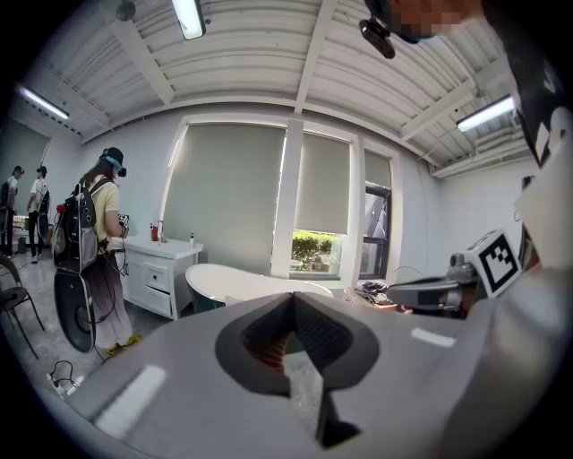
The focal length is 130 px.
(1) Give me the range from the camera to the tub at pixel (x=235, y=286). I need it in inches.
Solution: ~51.3 inches
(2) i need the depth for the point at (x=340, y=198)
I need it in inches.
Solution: ~69.0 inches
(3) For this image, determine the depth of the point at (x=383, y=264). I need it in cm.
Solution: ~197.0 centimetres
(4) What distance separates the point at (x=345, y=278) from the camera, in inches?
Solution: ~67.7 inches
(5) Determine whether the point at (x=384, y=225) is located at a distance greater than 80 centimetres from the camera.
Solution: yes
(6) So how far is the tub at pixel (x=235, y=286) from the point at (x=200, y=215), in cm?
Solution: ~95.3 centimetres
